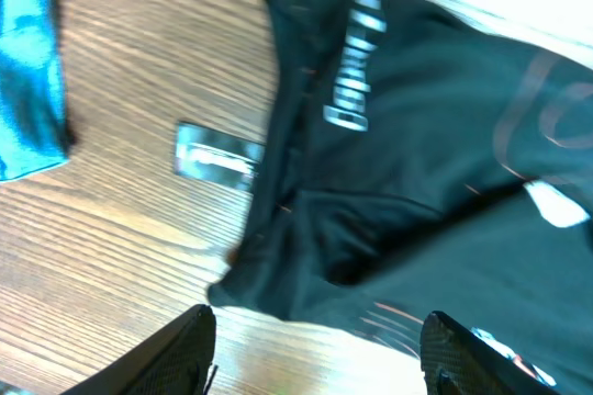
1. Would swinging the camera left bring the cloth located at (18, 142) closer to the middle of the image?
Yes
2. Measuring sideways from the cloth located at (18, 142), which edge of the frame, right or left, could a ruler reach only in the longest distance?
Right
